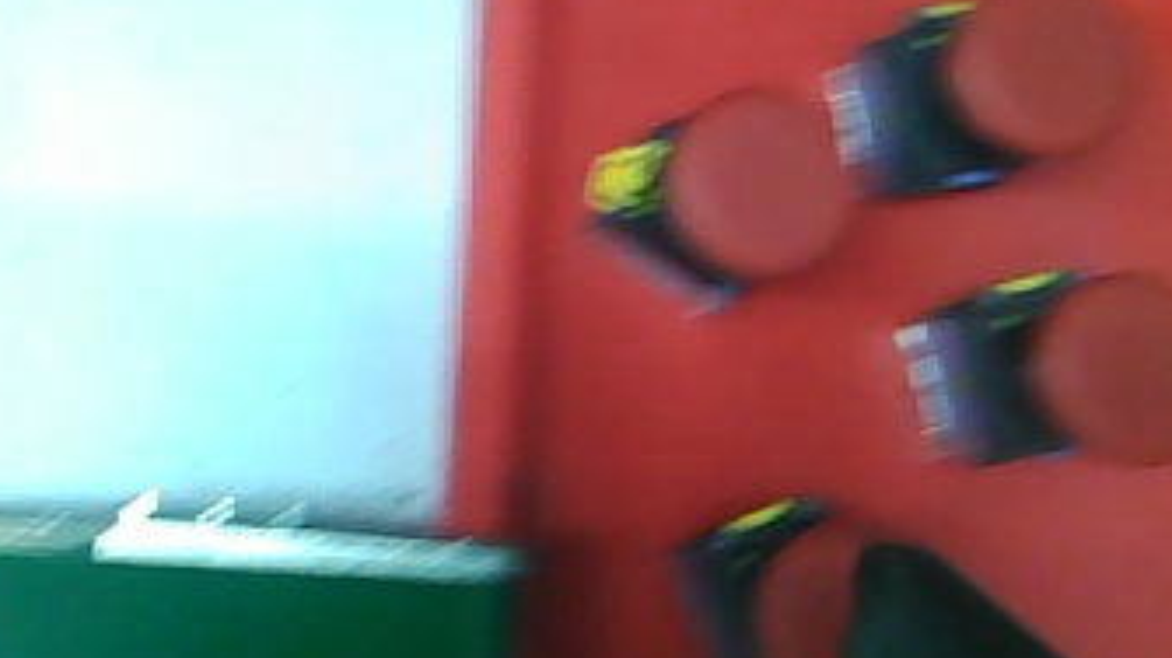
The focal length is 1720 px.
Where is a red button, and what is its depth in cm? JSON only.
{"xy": [1040, 64], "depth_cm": 34.1}
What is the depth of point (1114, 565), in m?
0.407
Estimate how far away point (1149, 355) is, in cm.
33.6
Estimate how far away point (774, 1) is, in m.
0.416
